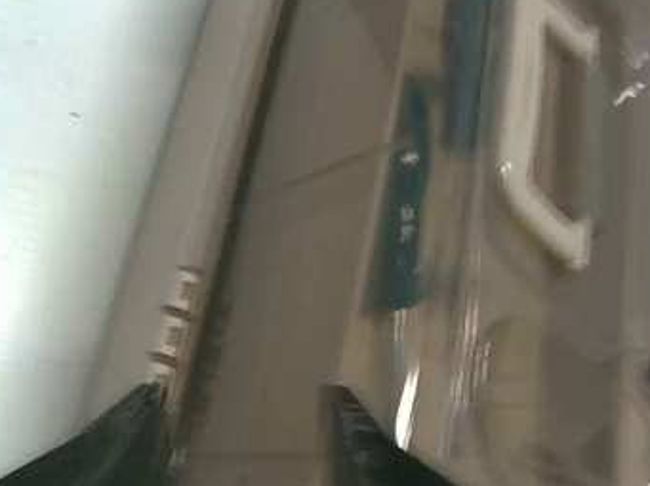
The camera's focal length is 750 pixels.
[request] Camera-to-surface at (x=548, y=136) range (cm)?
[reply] 34.2 centimeters.
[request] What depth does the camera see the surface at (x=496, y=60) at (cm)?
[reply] 30.9 centimeters.
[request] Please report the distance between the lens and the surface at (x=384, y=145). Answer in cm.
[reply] 26.7 centimeters.
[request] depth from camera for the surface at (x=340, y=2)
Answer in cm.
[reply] 31.9 centimeters.
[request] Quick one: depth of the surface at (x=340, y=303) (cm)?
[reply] 24.9 centimeters.
